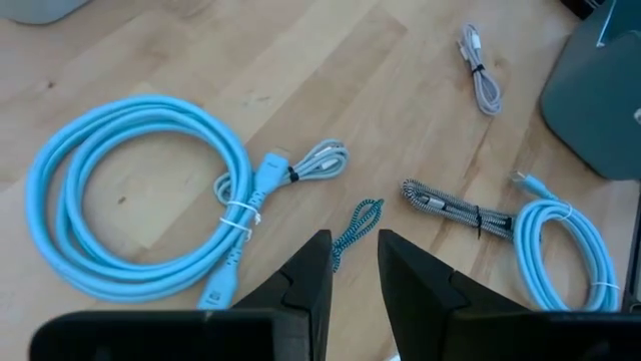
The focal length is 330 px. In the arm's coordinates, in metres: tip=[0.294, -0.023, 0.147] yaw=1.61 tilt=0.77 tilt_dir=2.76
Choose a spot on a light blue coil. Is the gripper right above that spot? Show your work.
Light blue coil: at (129, 196)
Going straight down, the gripper lands at: (262, 273)
Error right in the image: about -0.099 m
Error up in the image: about 0.052 m
Image right, in the arm's axes = (cos(yaw), sin(yaw)) = (cos(1.61), sin(1.61)) = (-0.039, 0.999)
Image up, in the arm's axes = (-sin(yaw), cos(yaw)) = (-0.999, -0.039)
Move = error right * image right + error up * image up = -0.099 * (-0.039, 0.999) + 0.052 * (-0.999, -0.039) = (-0.048, -0.101) m
Goal = tip + move = (0.294, -0.023) + (-0.048, -0.101) = (0.246, -0.124) m
Distance to move = sqrt((-0.048)^2 + (-0.101)^2) = 0.112 m
Lined up (within 0.02 m)? 0.112 >= 0.02, so no
